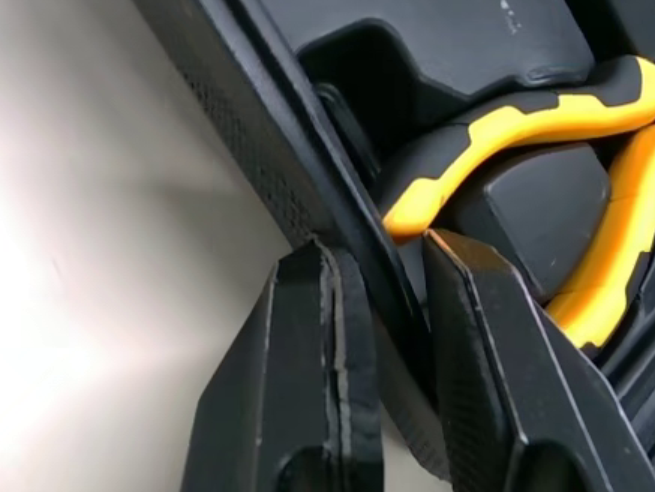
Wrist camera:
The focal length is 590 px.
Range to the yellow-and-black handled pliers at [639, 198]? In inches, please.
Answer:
About 4.7 inches.
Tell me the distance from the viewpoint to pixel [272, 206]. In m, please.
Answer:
About 0.107 meters.
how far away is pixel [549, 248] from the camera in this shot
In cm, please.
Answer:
About 11.1 centimeters.
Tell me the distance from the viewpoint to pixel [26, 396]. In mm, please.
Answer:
About 99 millimeters.
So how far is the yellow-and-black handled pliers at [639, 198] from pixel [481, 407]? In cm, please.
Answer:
About 7.9 centimeters.
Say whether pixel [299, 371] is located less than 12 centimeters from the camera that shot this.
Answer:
Yep.
